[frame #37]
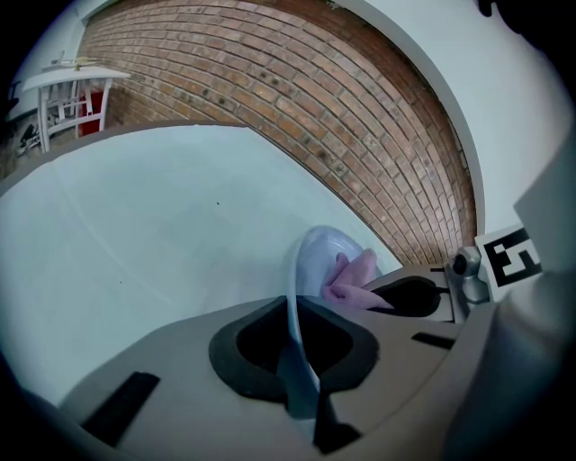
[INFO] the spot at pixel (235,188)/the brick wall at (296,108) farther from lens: The brick wall at (296,108).
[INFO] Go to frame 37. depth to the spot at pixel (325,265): 16.8 centimeters.
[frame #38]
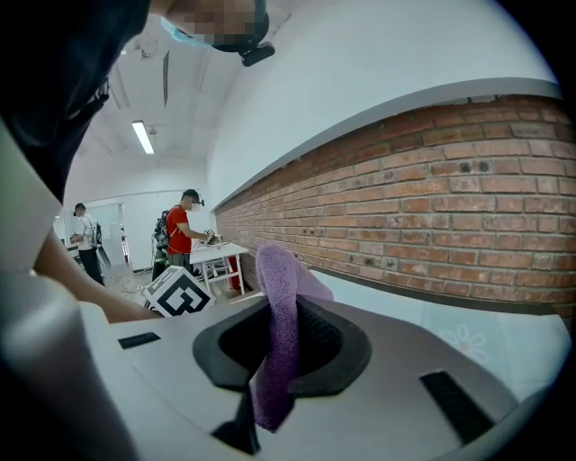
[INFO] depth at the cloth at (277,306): 8.6 centimeters.
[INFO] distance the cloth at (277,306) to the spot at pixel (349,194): 62.6 centimeters.
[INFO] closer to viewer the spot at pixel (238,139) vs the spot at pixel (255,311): The spot at pixel (255,311).
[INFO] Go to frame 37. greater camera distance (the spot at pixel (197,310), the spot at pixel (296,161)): The spot at pixel (296,161).
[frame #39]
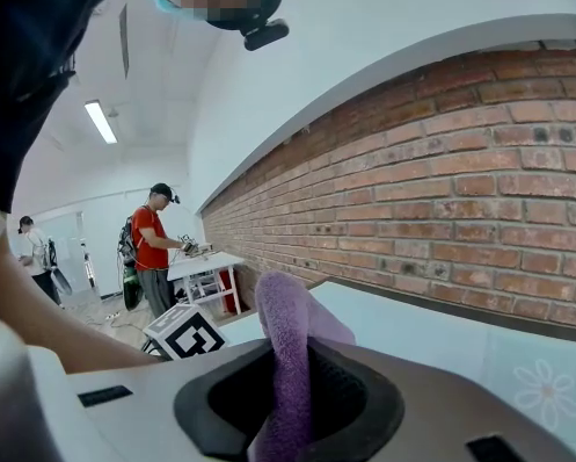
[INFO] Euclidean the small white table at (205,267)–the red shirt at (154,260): 53.6 centimeters.
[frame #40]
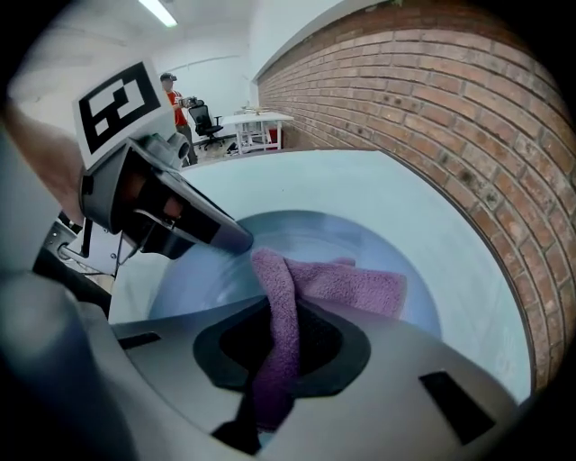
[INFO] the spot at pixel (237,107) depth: 264.7 centimeters.
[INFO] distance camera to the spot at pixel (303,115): 103.6 centimeters.
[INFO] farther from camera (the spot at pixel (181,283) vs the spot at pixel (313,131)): The spot at pixel (313,131).
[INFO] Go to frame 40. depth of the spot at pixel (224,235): 10.9 centimeters.
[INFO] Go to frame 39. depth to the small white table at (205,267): 124.1 centimeters.
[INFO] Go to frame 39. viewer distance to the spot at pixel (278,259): 114.0 centimeters.
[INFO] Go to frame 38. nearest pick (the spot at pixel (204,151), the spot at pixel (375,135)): The spot at pixel (375,135).
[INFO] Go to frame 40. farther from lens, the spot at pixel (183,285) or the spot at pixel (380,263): The spot at pixel (380,263).
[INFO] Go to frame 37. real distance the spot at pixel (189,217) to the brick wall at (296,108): 58.2 centimeters.
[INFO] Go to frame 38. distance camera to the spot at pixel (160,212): 283.9 centimeters.
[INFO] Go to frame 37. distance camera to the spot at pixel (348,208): 56.2 centimeters.
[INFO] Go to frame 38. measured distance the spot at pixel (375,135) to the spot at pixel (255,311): 69.8 centimeters.
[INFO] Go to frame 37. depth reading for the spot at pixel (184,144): 16.0 centimeters.
